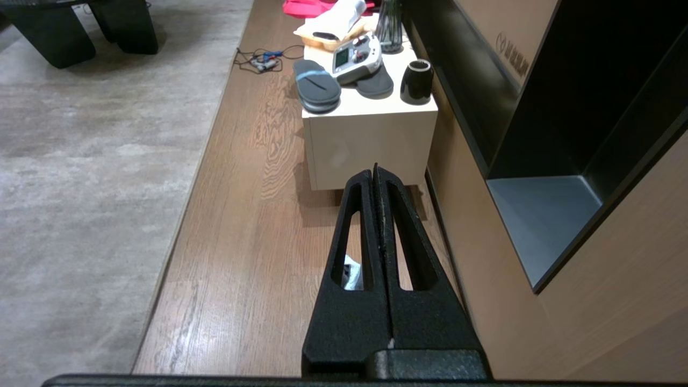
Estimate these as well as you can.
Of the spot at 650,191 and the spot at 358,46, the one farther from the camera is the spot at 358,46.
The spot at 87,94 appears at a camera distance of 178 cm.
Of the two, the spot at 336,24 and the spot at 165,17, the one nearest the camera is the spot at 336,24.
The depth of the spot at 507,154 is 77 cm.
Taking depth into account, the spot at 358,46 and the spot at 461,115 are 39 cm apart.
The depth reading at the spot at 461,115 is 94 cm.
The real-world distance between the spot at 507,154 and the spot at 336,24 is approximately 78 cm.
